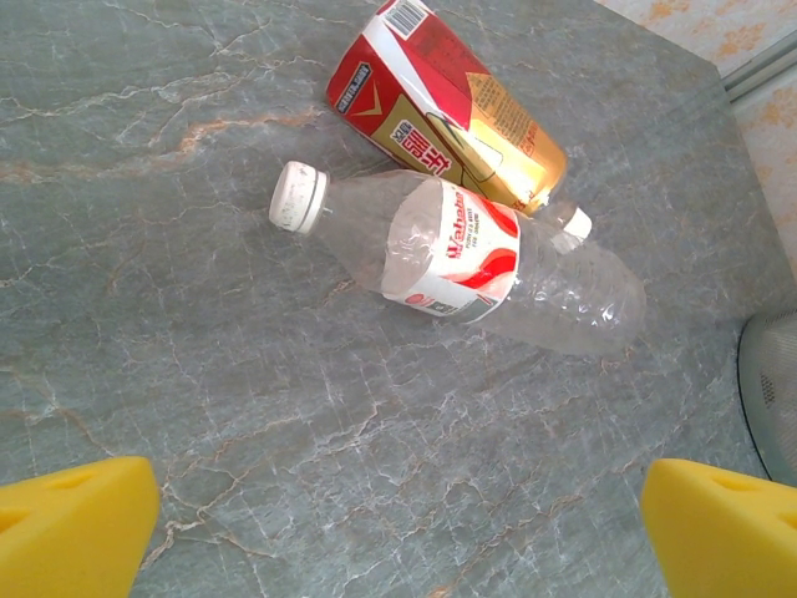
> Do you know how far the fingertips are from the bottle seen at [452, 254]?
6.0 inches
